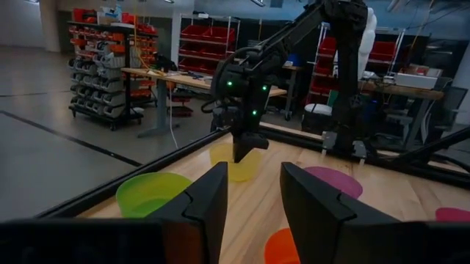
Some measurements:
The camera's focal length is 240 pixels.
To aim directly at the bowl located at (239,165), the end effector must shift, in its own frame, down.
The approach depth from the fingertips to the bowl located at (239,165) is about 36.9 cm.
